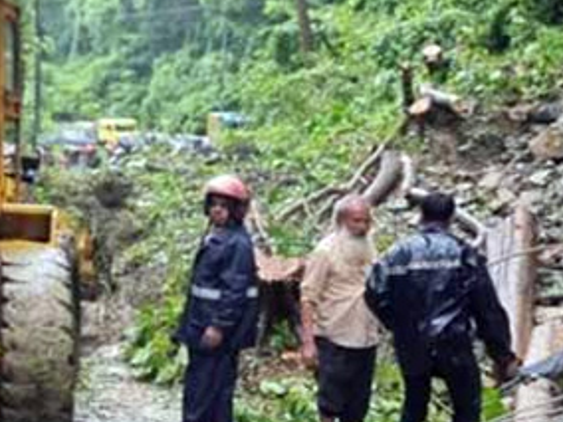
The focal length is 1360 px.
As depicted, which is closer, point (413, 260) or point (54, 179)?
point (413, 260)

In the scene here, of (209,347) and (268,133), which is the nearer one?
(209,347)

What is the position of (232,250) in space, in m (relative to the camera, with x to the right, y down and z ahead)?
(-0.27, 0.22, 7.50)

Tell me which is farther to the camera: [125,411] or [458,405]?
[125,411]

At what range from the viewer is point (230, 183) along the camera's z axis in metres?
7.66

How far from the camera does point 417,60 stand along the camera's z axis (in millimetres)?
21019

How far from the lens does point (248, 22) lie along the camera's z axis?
149 ft

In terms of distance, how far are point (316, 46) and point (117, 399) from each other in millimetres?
19415

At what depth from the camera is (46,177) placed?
1936cm

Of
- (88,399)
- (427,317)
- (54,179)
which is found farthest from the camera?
(54,179)

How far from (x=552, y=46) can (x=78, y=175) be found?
288 inches

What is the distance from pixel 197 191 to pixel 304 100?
5.37 m

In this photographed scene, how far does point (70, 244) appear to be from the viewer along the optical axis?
9062 millimetres

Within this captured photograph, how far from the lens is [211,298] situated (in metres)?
7.54

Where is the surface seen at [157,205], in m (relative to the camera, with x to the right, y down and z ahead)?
(-1.60, -0.08, 17.59)

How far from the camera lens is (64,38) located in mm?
66777

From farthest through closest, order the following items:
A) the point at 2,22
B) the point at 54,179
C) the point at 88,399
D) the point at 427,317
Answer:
the point at 54,179 > the point at 88,399 > the point at 2,22 > the point at 427,317

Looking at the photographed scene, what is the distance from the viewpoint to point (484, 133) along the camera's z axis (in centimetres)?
1434

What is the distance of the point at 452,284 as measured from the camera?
6.58 m

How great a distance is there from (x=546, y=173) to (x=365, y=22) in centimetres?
1446

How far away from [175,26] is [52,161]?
3287cm

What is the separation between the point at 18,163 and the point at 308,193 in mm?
6822

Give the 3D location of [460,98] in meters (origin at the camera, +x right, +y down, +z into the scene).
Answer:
(2.07, -1.32, 16.11)
